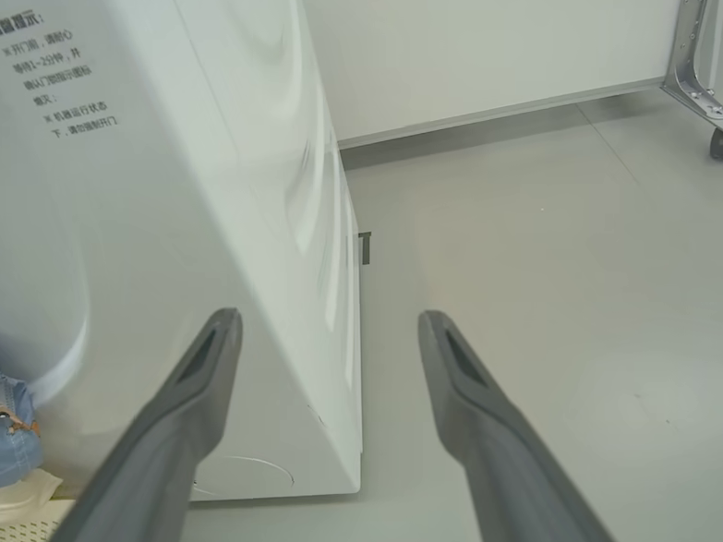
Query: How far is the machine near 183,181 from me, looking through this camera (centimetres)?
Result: 18.0
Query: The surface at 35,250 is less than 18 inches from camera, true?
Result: yes
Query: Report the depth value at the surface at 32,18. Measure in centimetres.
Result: 13.5
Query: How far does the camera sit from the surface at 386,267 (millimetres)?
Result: 661
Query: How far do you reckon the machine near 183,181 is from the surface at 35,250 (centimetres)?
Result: 10.7
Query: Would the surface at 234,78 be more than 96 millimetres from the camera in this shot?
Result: yes
